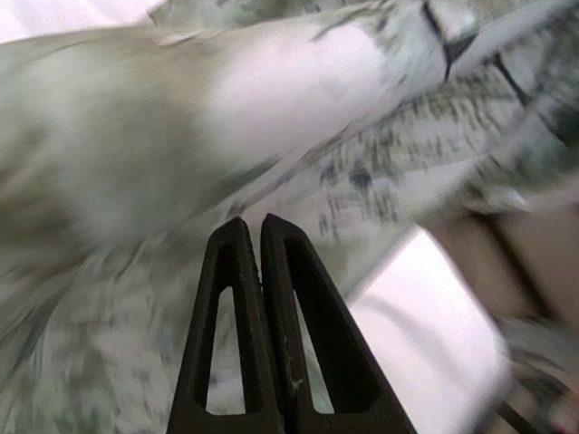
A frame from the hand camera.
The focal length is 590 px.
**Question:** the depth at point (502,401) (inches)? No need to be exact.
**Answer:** That's 25 inches.

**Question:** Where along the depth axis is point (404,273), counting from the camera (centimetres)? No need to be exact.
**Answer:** The depth is 64 centimetres.

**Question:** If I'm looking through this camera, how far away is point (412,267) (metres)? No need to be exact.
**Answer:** Depth: 0.65 metres.

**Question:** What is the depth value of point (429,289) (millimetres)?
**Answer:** About 649 millimetres.

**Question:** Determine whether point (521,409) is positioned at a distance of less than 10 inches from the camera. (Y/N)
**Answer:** N

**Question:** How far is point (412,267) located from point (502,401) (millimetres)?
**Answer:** Approximately 162 millimetres.

